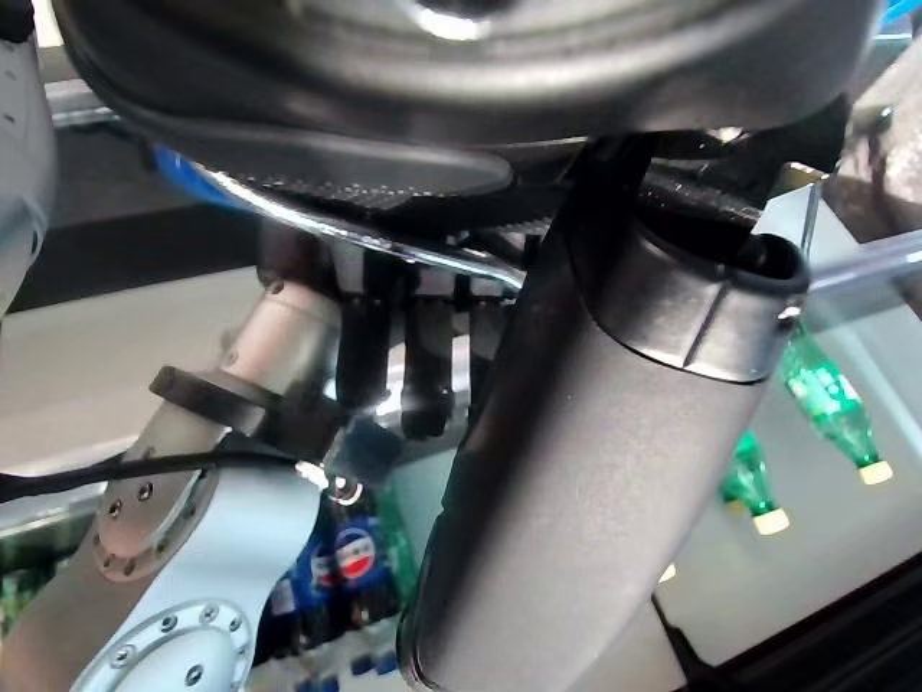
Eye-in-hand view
<question>What's the actual width across the blue label seen at (363, 568)? (Unit: cm) Just the number.</question>
<answer>4.9</answer>
<question>What distance separates the green bottle seen at (824, 392) from the camera? (Unit: cm) Just the number.</question>
<answer>50.9</answer>
